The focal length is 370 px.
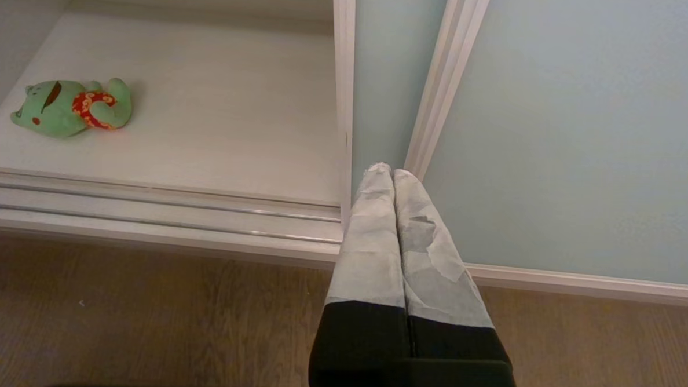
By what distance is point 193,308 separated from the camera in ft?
2.31

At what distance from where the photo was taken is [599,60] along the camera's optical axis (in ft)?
0.81

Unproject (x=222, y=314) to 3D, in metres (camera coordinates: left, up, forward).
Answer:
(0.229, -0.228, 0.700)

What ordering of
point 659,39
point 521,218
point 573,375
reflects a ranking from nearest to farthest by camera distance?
point 659,39
point 521,218
point 573,375

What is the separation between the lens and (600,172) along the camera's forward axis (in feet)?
1.19

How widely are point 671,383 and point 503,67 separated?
77.0 cm

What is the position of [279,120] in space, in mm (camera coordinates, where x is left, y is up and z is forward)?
(136, 155, 797)

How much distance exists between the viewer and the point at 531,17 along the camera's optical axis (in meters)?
0.23

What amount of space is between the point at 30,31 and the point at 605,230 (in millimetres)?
1192

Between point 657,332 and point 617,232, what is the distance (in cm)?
39.6

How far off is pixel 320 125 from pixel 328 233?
0.24 m

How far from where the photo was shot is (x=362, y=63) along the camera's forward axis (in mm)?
321

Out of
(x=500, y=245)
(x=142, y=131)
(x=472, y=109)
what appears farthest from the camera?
(x=142, y=131)

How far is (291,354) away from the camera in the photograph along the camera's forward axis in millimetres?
669

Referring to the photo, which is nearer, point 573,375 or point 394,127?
point 394,127

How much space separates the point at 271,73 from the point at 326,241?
420 mm

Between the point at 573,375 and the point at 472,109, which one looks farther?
the point at 573,375

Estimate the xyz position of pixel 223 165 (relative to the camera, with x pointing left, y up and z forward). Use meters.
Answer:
(0.239, 0.054, 0.747)

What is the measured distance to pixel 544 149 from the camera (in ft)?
1.12

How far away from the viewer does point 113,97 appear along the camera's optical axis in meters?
0.75

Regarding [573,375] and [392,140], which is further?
[573,375]

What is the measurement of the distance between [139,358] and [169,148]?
401 millimetres

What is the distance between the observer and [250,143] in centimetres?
76.9
